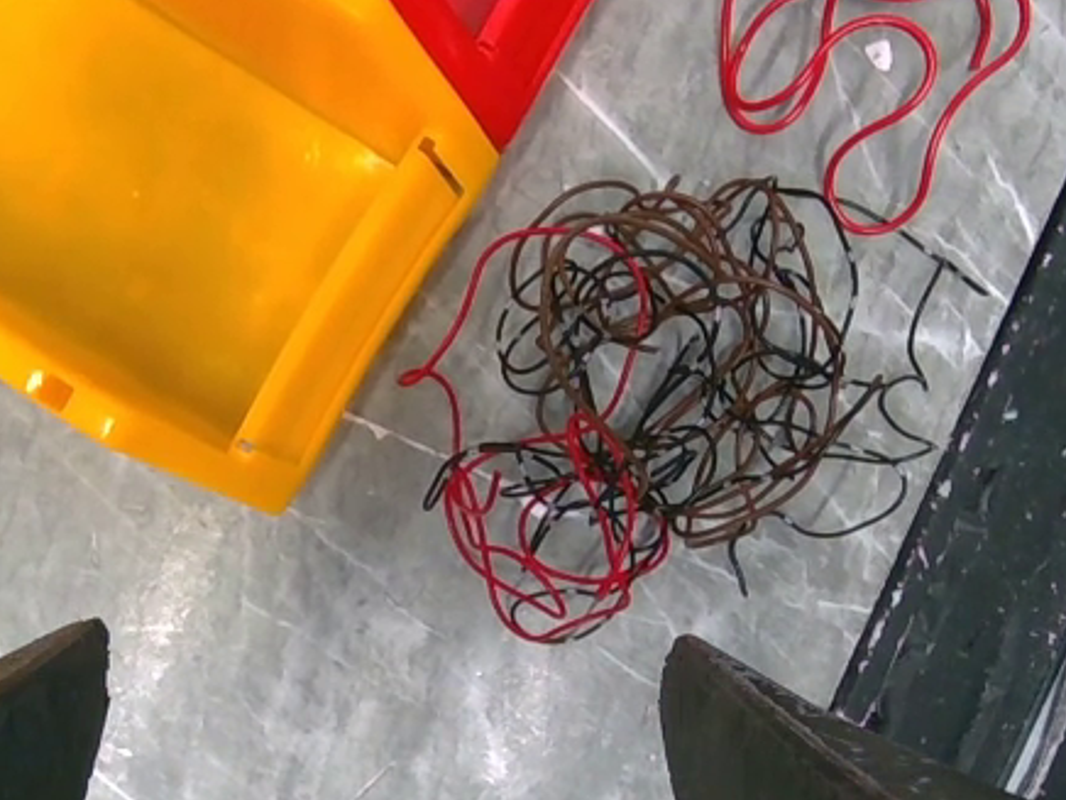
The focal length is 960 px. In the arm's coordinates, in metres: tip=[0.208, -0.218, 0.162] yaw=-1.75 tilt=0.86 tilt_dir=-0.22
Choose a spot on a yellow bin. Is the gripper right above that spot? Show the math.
Yellow bin: at (160, 177)
Spot straight below the gripper: (381, 580)
Offset right in the image ≈ -0.069 m
Offset up in the image ≈ 0.122 m
Image right, in the arm's axes = (cos(yaw), sin(yaw)) = (cos(-1.75), sin(-1.75)) = (-0.178, -0.984)
Image up, in the arm's axes = (-sin(yaw), cos(yaw)) = (0.984, -0.178)
Move = offset right × image right + offset up × image up = -0.069 × (-0.178, -0.984) + 0.122 × (0.984, -0.178) = (0.132, 0.046) m
Goal = tip + move = (0.208, -0.218) + (0.132, 0.046) = (0.340, -0.172) m
Length of the move = √(0.132² + 0.046²) = 0.140 m
Lined up (within 0.02 m)? 0.140 ≥ 0.02, so no
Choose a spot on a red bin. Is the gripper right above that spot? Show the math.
Red bin: at (497, 11)
Spot straight below the gripper: (381, 580)
Offset right in the image ≈ 0.028 m
Offset up in the image ≈ 0.152 m
Image right, in the arm's axes = (cos(yaw), sin(yaw)) = (cos(-1.75), sin(-1.75)) = (-0.178, -0.984)
Image up, in the arm's axes = (-sin(yaw), cos(yaw)) = (0.984, -0.178)
Move = offset right × image right + offset up × image up = 0.028 × (-0.178, -0.984) + 0.152 × (0.984, -0.178) = (0.145, -0.055) m
Goal = tip + move = (0.208, -0.218) + (0.145, -0.055) = (0.353, -0.273) m
Length of the move = √(0.145² + (-0.055)²) = 0.155 m
Lined up (within 0.02 m)? 0.155 ≥ 0.02, so no
